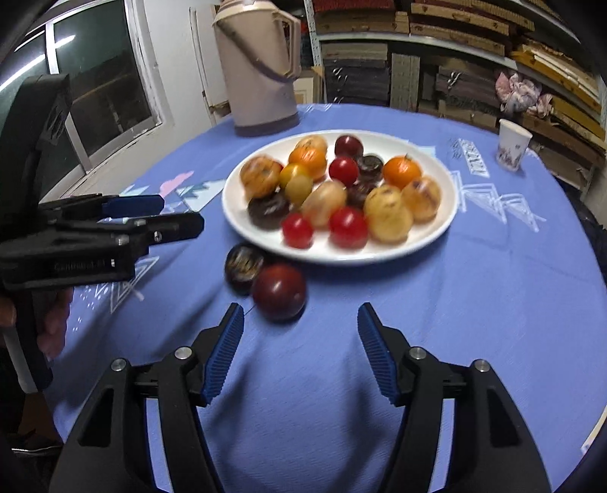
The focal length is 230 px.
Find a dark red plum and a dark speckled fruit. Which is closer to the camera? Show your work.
Dark red plum: pixel (279, 292), depth ≈ 14.9 cm
Dark speckled fruit: pixel (243, 267), depth ≈ 18.5 cm
Depths: 14.9 < 18.5
Closer to the camera: dark red plum
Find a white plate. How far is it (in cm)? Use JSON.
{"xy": [448, 212], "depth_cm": 17.9}
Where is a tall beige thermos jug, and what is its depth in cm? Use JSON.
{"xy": [262, 68], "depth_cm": 34.4}
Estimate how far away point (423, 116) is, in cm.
47.1
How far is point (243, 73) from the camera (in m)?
0.36
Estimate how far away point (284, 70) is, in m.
0.39
